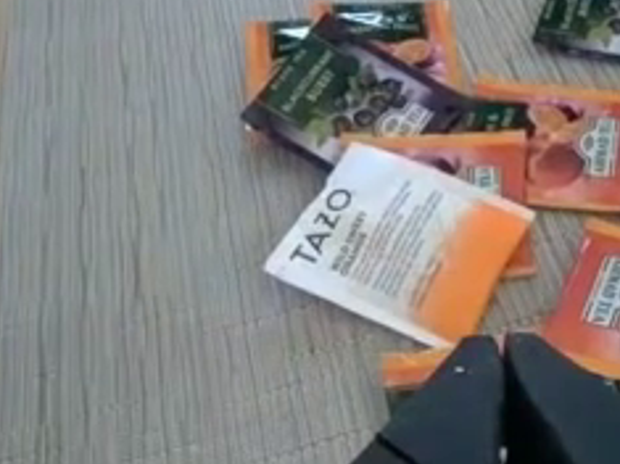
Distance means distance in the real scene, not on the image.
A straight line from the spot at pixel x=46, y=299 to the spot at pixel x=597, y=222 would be 0.21 metres long.
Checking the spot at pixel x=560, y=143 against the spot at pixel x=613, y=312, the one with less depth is the spot at pixel x=613, y=312.
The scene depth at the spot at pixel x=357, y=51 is 0.37 metres.
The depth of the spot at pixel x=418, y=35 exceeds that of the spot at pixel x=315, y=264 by 0.06 metres.
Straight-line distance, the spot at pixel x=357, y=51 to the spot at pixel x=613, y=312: 0.16 metres.
